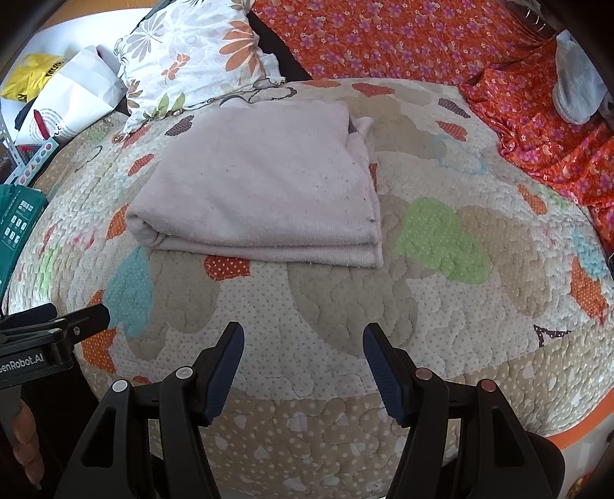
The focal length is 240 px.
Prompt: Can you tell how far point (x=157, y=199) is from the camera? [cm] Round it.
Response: It's 17 cm away.

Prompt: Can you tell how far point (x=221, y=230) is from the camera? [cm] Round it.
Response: It's 17 cm away.

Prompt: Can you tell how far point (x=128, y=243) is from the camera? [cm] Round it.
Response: It's 22 cm away.

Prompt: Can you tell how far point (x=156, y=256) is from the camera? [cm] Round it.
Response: It's 20 cm away.

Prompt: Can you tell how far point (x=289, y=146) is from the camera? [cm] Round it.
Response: It's 20 cm away.

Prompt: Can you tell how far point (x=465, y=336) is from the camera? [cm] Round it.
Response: It's 14 cm away.

